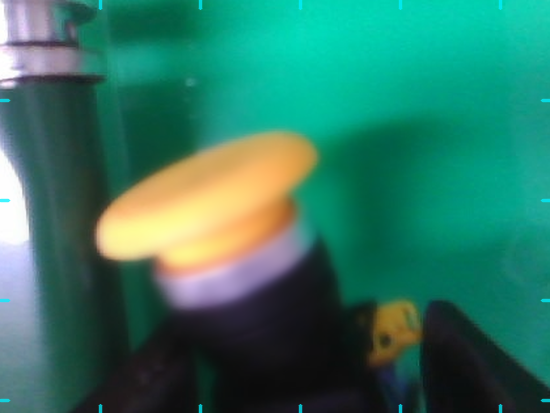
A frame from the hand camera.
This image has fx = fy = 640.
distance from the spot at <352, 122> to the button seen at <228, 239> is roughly 9.1 cm
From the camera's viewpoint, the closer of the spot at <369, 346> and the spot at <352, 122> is the spot at <369, 346>.
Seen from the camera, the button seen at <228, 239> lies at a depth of 9.6 cm.
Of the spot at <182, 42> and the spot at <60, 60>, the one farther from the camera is the spot at <182, 42>.
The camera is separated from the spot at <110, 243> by 10.5 cm.
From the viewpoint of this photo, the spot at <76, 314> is 11.6 cm away.
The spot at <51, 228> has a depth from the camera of 11.3 cm.
